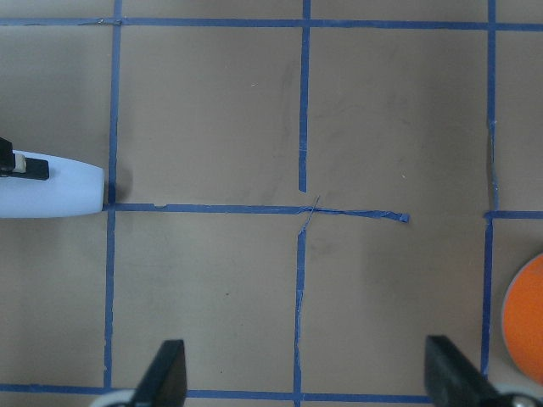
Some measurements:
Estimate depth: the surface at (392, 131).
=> 49.8 cm
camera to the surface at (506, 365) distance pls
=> 49.9 cm
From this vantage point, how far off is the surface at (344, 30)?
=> 49.7 cm
